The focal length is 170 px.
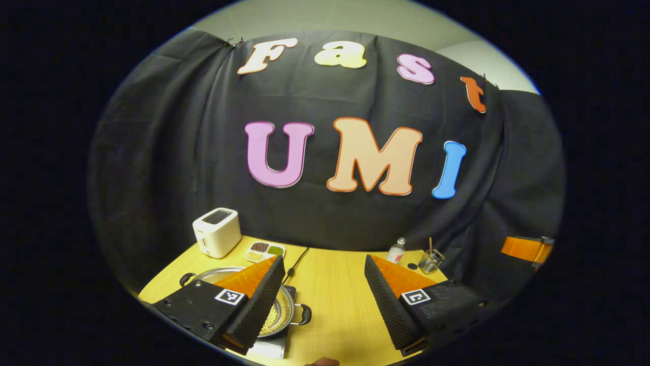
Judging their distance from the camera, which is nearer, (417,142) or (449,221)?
(417,142)

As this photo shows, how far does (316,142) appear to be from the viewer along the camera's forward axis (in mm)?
586

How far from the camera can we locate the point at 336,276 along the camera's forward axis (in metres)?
0.537

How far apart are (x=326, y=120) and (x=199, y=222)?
2.177 feet

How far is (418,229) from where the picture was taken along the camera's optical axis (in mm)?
687

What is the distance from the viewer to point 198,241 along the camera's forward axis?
441 mm

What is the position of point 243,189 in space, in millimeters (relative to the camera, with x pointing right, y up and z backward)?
(-376, -20, -680)

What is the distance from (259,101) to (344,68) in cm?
39.2

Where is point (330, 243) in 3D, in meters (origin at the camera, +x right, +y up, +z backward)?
(0.023, -0.303, -0.709)

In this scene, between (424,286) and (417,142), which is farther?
(417,142)

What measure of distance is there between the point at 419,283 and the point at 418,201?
25.62 inches

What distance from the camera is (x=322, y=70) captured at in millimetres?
511

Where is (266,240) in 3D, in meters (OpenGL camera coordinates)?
(-0.292, -0.309, -0.732)

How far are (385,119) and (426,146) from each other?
21.6cm

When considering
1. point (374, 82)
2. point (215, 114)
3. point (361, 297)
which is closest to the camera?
point (361, 297)

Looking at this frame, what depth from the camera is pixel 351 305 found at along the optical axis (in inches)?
15.13

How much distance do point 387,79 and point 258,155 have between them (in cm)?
65.2

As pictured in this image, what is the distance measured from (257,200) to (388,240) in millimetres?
652

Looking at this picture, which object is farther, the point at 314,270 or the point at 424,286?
the point at 314,270

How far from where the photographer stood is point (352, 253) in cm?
70.3

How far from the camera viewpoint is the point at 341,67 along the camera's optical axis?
0.498 meters

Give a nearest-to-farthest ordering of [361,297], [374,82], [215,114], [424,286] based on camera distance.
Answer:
1. [424,286]
2. [361,297]
3. [374,82]
4. [215,114]

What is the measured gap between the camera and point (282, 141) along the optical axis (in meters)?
0.603
